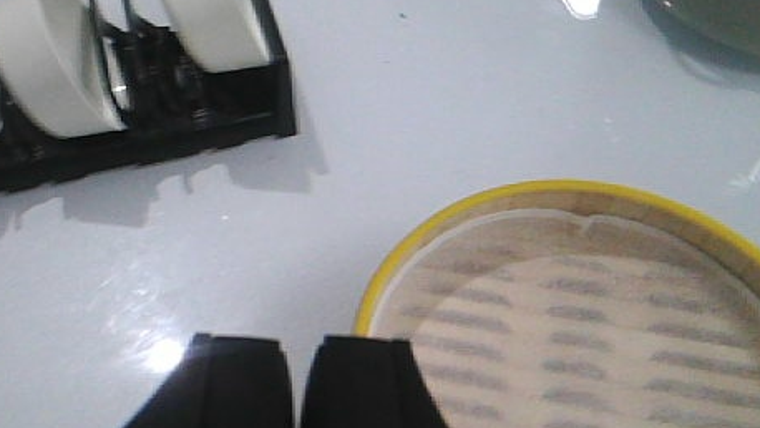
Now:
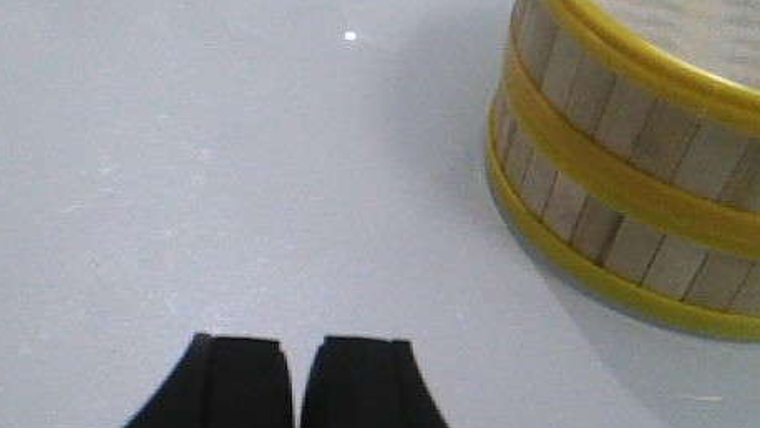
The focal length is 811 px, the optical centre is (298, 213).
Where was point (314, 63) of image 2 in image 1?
hidden
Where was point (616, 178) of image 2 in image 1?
out of view
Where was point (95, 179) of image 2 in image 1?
out of view
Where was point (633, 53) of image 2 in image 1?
out of view
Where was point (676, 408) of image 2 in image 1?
out of view
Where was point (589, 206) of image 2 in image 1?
out of view
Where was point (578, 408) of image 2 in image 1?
out of view
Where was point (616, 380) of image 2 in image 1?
out of view
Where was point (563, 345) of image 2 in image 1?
out of view
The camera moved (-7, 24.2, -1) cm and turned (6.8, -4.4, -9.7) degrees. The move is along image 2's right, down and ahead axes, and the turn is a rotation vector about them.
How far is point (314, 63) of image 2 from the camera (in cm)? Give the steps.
Same point in image 1: hidden, so can't triangulate
Depth ≈ 50.4 cm
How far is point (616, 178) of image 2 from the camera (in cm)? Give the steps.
Same point in image 1: out of view, so can't triangulate
Depth ≈ 34.1 cm
